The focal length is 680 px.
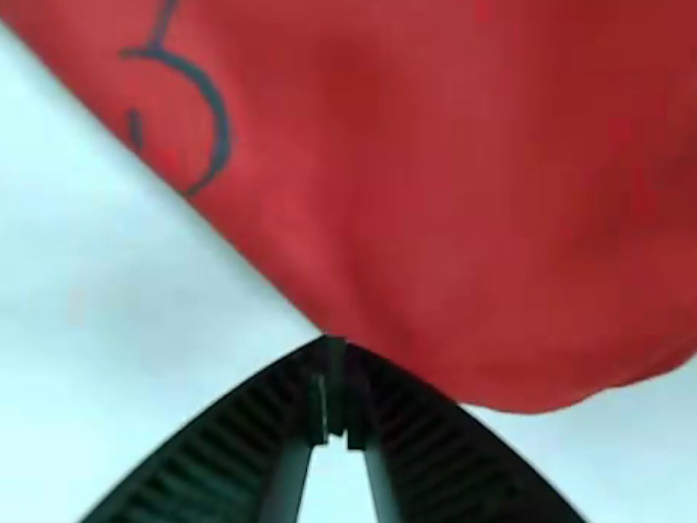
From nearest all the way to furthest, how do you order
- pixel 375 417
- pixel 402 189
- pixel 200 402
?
pixel 375 417, pixel 402 189, pixel 200 402

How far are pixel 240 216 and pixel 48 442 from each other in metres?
0.09

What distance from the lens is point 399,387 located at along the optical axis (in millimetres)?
117

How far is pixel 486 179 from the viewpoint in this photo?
134 mm

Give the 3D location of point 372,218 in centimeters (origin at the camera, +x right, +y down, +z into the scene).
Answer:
(0.5, -0.9, 13.7)

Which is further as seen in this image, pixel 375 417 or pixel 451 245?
pixel 451 245

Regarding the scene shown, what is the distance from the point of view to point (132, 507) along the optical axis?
0.291ft

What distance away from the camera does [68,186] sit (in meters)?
0.14

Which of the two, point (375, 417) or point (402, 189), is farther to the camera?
point (402, 189)

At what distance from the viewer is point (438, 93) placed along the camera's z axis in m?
0.13

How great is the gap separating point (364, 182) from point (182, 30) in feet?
0.14

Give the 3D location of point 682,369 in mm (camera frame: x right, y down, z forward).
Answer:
(80, 26, 159)

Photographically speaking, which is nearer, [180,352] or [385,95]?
[385,95]

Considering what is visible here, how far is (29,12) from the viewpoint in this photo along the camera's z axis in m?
0.12

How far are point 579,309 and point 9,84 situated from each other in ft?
0.40

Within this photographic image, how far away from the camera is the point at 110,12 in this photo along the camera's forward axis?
12.1cm

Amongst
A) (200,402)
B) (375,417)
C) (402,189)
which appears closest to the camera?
(375,417)

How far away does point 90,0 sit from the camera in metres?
0.12

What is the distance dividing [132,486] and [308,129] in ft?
0.23

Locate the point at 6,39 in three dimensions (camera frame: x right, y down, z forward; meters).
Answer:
(-0.063, -0.041, 0.128)

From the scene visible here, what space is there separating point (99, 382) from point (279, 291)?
0.05 m

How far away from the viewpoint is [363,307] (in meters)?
0.14
